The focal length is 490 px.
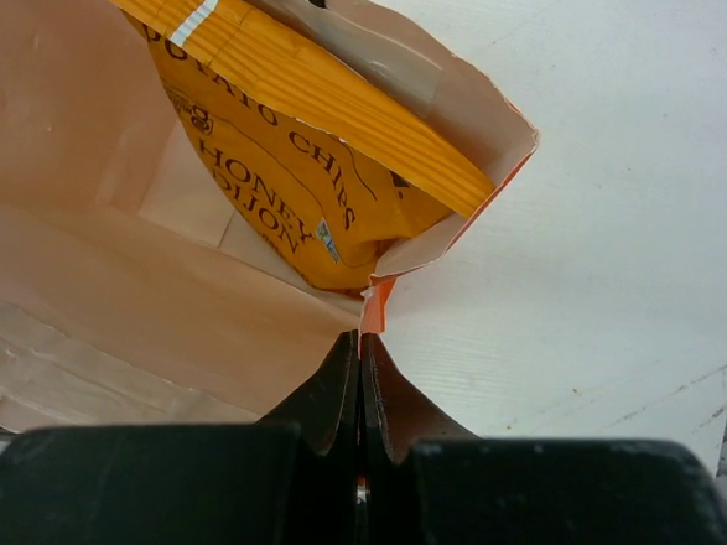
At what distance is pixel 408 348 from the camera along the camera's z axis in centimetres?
38.3

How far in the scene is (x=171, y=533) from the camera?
29mm

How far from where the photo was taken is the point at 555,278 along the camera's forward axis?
0.379m

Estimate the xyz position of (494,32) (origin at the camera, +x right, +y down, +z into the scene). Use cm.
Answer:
(10.1, -18.4, 37.5)

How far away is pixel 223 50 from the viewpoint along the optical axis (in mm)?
117

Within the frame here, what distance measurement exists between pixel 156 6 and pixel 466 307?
12.13 inches

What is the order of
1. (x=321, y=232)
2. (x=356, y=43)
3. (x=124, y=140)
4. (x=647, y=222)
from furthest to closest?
(x=647, y=222)
(x=124, y=140)
(x=321, y=232)
(x=356, y=43)

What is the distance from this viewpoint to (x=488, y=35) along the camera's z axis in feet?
1.230

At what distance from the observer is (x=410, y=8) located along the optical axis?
37.6cm

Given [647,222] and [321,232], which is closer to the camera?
[321,232]

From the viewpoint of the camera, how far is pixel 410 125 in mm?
115

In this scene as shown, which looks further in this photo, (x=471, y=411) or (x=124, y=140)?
(x=471, y=411)

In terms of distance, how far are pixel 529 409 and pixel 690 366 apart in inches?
5.19

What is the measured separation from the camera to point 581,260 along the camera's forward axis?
37.9 centimetres

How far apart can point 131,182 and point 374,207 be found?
0.833 ft

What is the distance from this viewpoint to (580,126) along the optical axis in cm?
37.6

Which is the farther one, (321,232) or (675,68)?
(675,68)

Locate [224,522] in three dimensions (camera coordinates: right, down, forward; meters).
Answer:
(-0.009, 0.015, 0.029)

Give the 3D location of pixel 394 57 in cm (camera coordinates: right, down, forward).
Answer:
(0.7, -5.2, 11.8)

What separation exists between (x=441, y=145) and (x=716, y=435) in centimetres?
40.6

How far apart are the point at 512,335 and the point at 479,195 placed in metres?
0.289

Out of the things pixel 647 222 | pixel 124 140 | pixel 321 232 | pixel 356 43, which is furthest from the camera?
pixel 647 222

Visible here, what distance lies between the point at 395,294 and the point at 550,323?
0.124 metres
